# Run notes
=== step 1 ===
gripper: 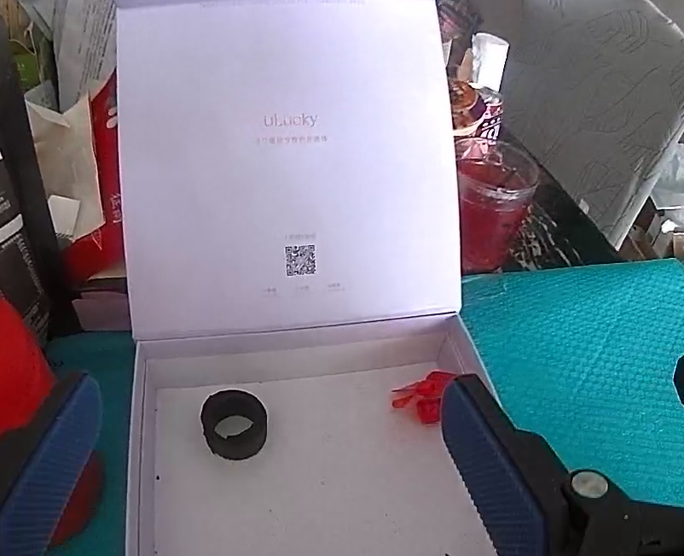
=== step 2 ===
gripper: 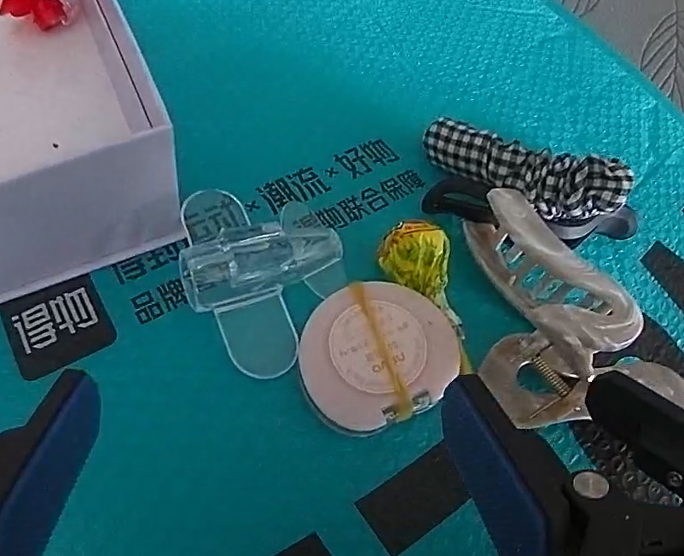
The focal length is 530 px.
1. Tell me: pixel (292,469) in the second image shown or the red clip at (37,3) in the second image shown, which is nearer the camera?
Pixel (292,469) in the second image shown
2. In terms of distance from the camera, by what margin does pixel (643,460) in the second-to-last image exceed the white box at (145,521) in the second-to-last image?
Roughly 0.08m
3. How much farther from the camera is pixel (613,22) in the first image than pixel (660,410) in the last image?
0.61m
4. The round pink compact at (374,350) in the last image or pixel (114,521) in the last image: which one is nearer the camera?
Pixel (114,521) in the last image
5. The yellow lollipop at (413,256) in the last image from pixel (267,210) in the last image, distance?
Roughly 0.06m
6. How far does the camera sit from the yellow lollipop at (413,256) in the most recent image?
Roughly 0.18m
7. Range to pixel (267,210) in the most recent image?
Roughly 0.21m
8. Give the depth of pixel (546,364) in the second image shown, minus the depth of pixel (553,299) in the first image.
-0.26m
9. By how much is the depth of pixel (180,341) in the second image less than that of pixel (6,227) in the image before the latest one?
0.10m
